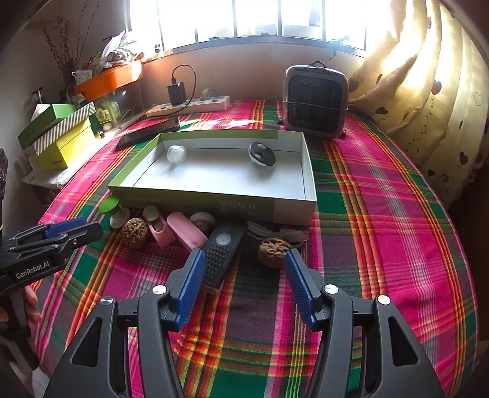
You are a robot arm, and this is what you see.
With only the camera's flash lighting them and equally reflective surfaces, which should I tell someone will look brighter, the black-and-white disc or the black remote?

The black remote

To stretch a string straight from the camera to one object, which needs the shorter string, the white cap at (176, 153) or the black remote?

The black remote

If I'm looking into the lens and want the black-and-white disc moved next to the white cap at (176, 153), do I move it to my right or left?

Right

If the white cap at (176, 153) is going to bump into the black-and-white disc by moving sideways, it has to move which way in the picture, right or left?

Right

